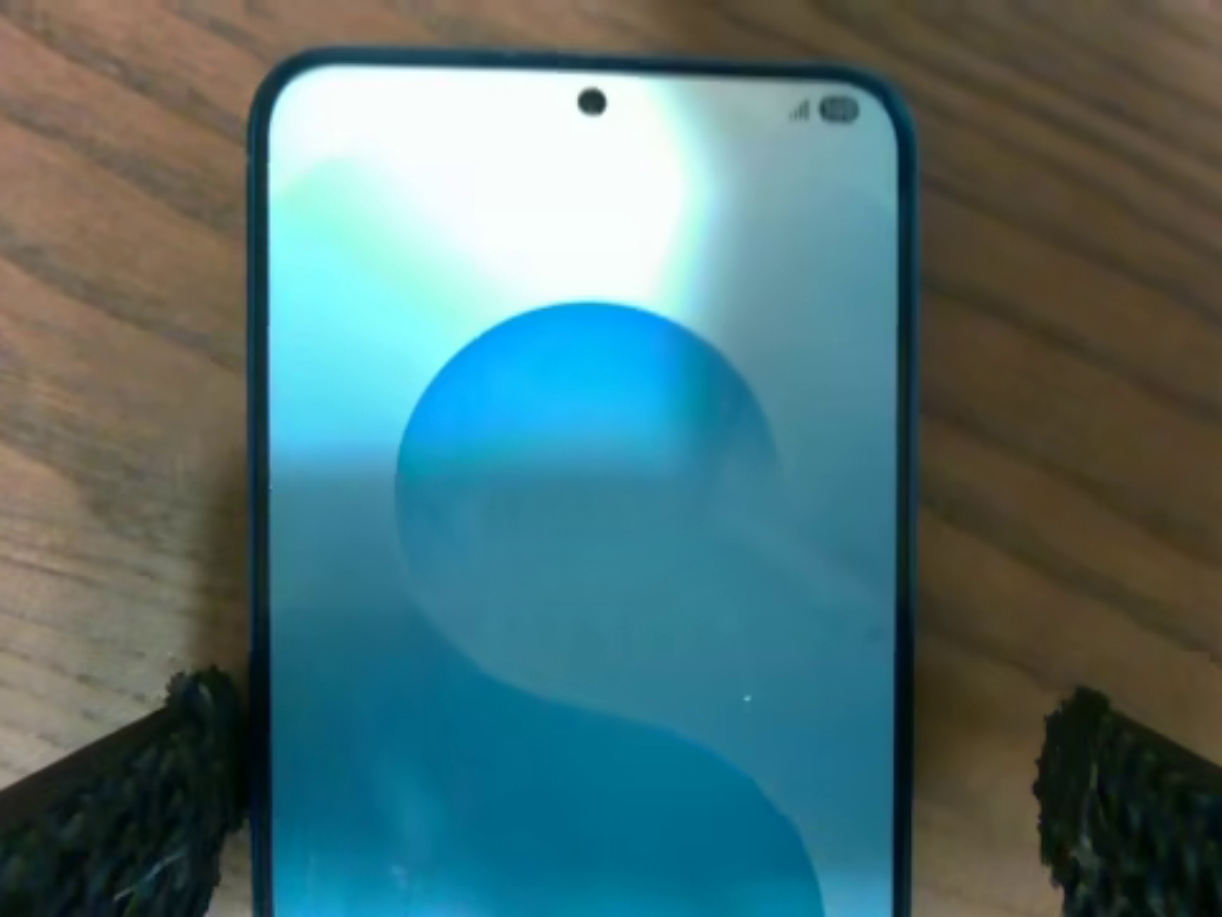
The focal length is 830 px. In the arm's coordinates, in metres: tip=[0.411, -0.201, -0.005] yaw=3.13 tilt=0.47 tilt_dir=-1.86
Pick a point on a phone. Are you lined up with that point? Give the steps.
Phone: pixel (584, 510)
Spot straight below the gripper: (637, 752)
Gap right in the image ≈ -0.007 m
Gap up in the image ≈ 0.028 m
Image right, in the arm's axes = (cos(yaw), sin(yaw)) = (cos(3.13), sin(3.13)) = (-1.000, 0.012)
Image up, in the arm's axes = (-sin(yaw), cos(yaw)) = (-0.012, -1.000)
Move = gap right * image right + gap up * image up = -0.007 * (-1.000, 0.012) + 0.028 * (-0.012, -1.000) = (0.007, -0.028) m
Target = tip + move = (0.411, -0.201) + (0.007, -0.028) = (0.418, -0.229) m
Length of the move = sqrt(0.007^2 + (-0.028)^2) = 0.029 m
Lined up (within 0.02 m)? 0.029 >= 0.02, so no
